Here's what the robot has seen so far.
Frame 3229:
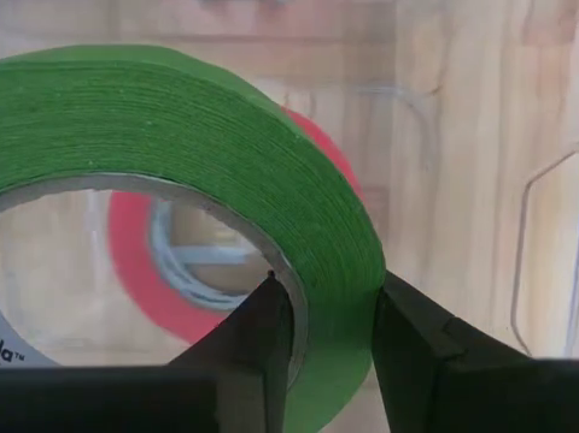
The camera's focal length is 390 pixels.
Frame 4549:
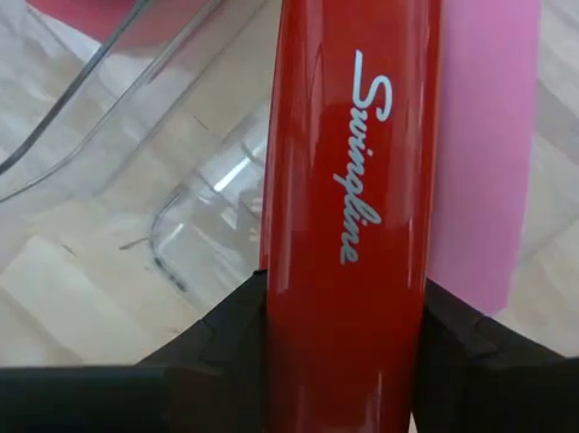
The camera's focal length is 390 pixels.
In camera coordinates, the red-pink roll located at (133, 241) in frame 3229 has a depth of 0.18 metres.
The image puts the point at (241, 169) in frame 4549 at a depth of 0.20 metres.
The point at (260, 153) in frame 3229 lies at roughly 0.07 metres from the camera.
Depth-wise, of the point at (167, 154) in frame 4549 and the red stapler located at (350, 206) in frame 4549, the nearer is the red stapler located at (350, 206) in frame 4549.
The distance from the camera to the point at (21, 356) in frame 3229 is 0.10 metres.
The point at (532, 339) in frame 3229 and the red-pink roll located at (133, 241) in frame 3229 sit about 0.22 metres from each other.
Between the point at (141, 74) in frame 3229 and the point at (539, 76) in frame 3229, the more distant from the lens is the point at (539, 76) in frame 3229.
